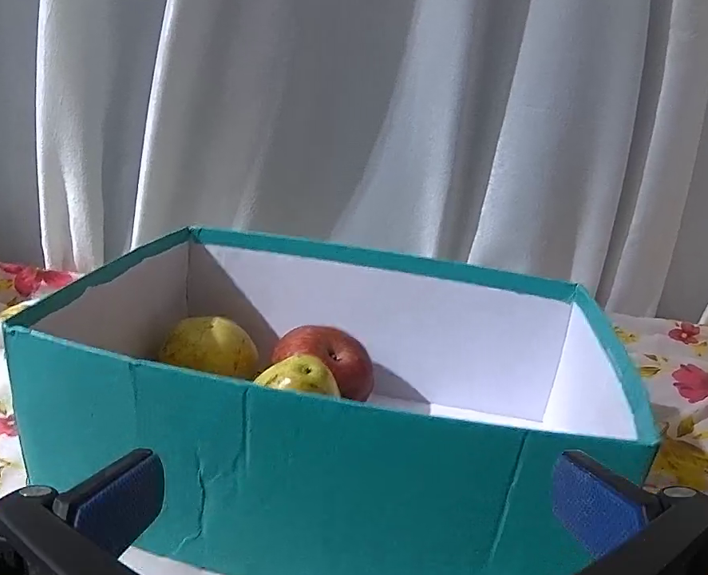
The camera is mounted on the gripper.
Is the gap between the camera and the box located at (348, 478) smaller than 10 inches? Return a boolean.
True
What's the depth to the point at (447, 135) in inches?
22.1
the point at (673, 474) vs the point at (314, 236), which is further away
point at (314, 236)
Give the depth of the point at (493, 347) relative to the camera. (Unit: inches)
16.1
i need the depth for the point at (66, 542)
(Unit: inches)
2.7
